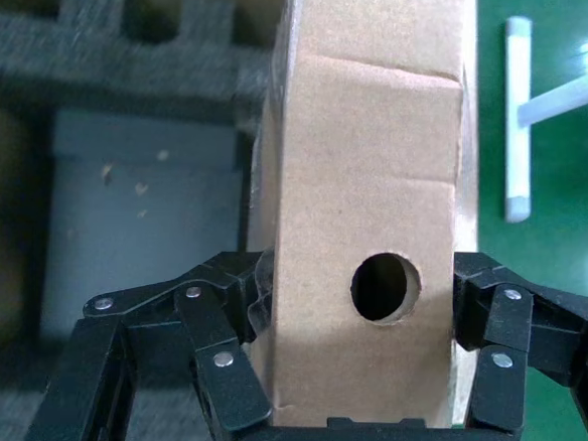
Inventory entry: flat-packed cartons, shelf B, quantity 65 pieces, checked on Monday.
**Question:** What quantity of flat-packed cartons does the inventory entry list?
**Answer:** The entry lists 65 pieces.

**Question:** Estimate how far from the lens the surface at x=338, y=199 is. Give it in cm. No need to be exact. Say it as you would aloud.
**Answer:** eleven centimetres

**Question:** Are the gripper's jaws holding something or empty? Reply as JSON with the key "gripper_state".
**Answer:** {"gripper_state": "holding something"}

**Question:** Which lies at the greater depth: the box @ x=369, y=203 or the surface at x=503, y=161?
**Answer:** the surface at x=503, y=161

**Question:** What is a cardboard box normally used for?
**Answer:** A cardboard box is normally used for packing, storing or shipping things.

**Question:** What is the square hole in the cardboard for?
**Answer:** The hole is round, not square; its purpose isn't clear.

